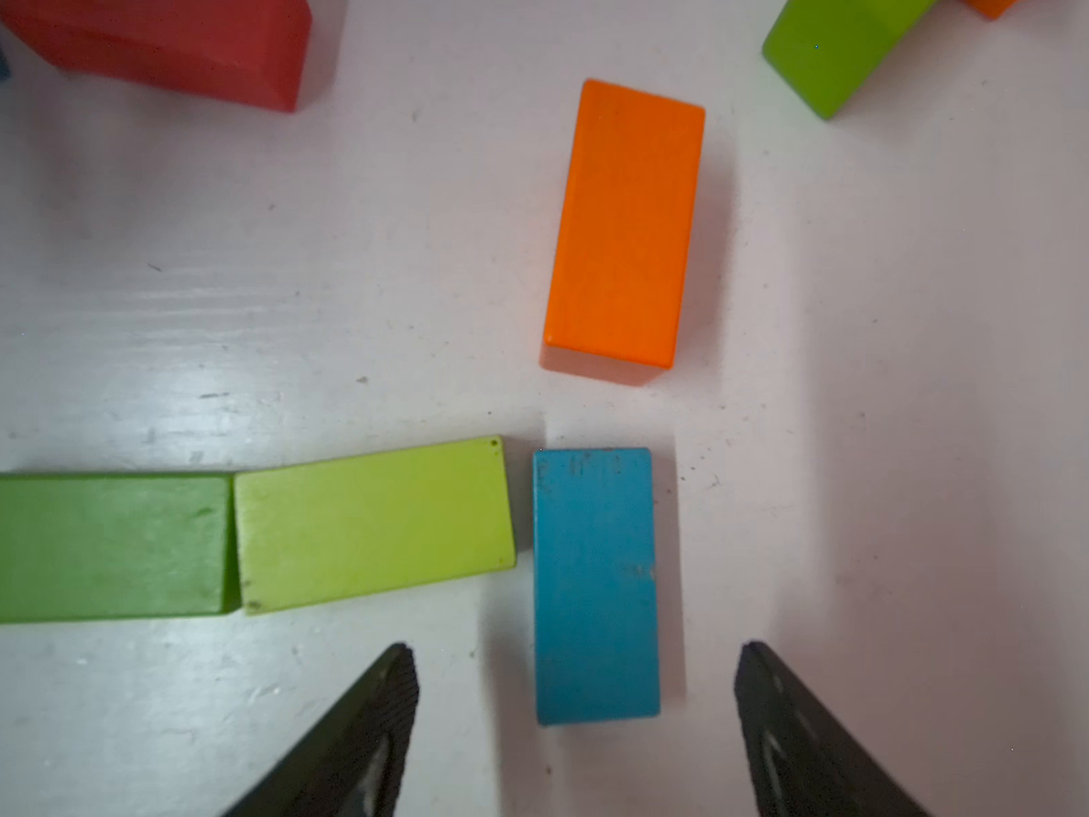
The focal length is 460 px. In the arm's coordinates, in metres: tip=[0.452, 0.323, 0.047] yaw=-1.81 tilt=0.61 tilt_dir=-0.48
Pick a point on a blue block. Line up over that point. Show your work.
Blue block: pixel (595, 581)
Going straight down, the gripper lands at: (577, 647)
Offset right in the image ≈ 0.004 m
Offset up in the image ≈ 0.014 m
Image right, in the arm's axes = (cos(yaw), sin(yaw)) = (cos(-1.81), sin(-1.81)) = (-0.237, -0.972)
Image up, in the arm's axes = (-sin(yaw), cos(yaw)) = (0.972, -0.237)
Move = offset right × image right + offset up × image up = 0.004 × (-0.237, -0.972) + 0.014 × (0.972, -0.237) = (0.013, -0.007) m
New position = tip + move = (0.452, 0.323) + (0.013, -0.007) = (0.465, 0.316) m
Length of the move = √(0.013² + (-0.007)²) = 0.015 m
Lined up already (within 0.02 m)? 0.015 < 0.02, so yes
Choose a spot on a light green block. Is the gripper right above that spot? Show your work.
Light green block: pixel (376, 523)
Going straight down, the gripper lands at: (577, 647)
Offset right in the image ≈ -0.047 m
Offset up in the image ≈ 0.027 m
Image right, in the arm's axes = (cos(yaw), sin(yaw)) = (cos(-1.81), sin(-1.81)) = (-0.237, -0.972)
Image up, in the arm's axes = (-sin(yaw), cos(yaw)) = (0.972, -0.237)
Move = offset right × image right + offset up × image up = -0.047 × (-0.237, -0.972) + 0.027 × (0.972, -0.237) = (0.037, 0.039) m
New position = tip + move = (0.452, 0.323) + (0.037, 0.039) = (0.489, 0.362) m
Length of the move = √(0.037² + 0.039²) = 0.054 m
Lined up (within 0.02 m)? 0.054 ≥ 0.02, so no
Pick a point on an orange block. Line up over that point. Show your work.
Orange block: pixel (622, 227)
Going straight down, the gripper lands at: (577, 647)
Offset right in the image ≈ 0.007 m
Offset up in the image ≈ 0.089 m
Image right, in the arm's axes = (cos(yaw), sin(yaw)) = (cos(-1.81), sin(-1.81)) = (-0.237, -0.972)
Image up, in the arm's axes = (-sin(yaw), cos(yaw)) = (0.972, -0.237)
Move = offset right × image right + offset up × image up = 0.007 × (-0.237, -0.972) + 0.089 × (0.972, -0.237) = (0.085, -0.028) m
New position = tip + move = (0.452, 0.323) + (0.085, -0.028) = (0.537, 0.295) m
Length of the move = √(0.085² + (-0.028)²) = 0.089 m
Lined up already (within 0.02 m)? 0.089 ≥ 0.02, so no
